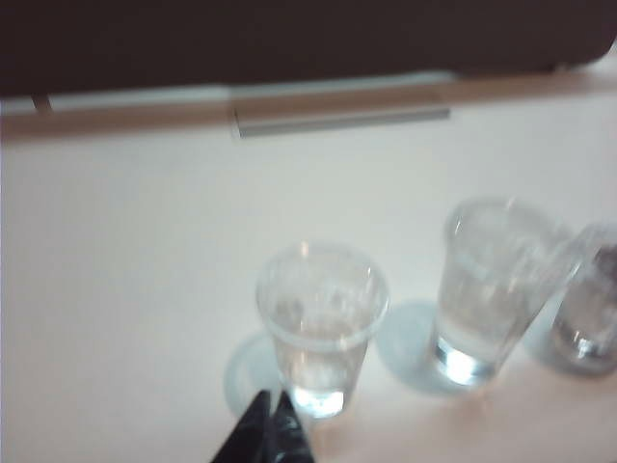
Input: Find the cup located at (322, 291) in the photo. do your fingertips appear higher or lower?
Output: Lower.
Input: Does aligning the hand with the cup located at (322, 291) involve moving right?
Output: Yes.
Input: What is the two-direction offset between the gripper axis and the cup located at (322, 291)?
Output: 1.2 cm to the right, 11.1 cm down.
